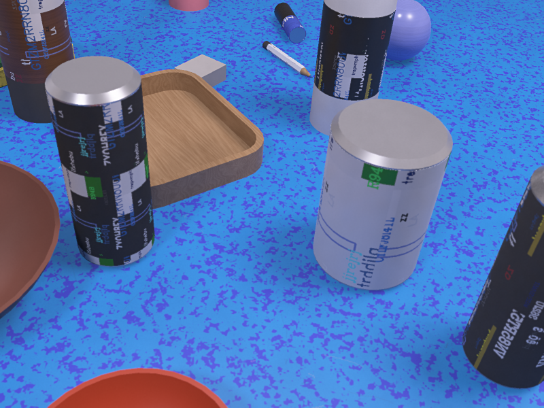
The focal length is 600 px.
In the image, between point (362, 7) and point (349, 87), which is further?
point (349, 87)

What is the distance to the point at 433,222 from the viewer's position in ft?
1.52

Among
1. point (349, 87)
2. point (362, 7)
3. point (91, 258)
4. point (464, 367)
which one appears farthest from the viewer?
point (349, 87)

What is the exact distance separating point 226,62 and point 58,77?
329mm

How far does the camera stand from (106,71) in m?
0.34

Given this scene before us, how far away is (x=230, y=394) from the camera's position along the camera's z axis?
0.34m

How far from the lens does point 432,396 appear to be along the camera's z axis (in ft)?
1.14

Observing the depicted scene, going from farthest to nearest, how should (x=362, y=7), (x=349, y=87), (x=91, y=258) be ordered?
(x=349, y=87), (x=362, y=7), (x=91, y=258)

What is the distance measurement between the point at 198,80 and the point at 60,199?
0.598 feet

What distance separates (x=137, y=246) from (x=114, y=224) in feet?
0.09

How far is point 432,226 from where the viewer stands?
1.512 ft

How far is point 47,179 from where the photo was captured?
18.72 inches

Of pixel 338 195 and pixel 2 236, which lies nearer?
pixel 338 195

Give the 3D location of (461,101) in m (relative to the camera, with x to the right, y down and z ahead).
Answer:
(0.194, -0.105, 0.612)

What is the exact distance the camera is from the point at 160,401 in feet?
1.04

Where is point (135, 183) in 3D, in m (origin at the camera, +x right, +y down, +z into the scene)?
(-0.084, -0.012, 0.370)

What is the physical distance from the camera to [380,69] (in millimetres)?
514

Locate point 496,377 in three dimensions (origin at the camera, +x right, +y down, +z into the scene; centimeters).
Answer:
(13.1, 10.1, 34.8)

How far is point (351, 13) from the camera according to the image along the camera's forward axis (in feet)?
1.55

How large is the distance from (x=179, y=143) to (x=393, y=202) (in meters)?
0.23

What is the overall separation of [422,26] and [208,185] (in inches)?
12.37

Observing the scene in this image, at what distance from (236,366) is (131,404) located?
6.6cm
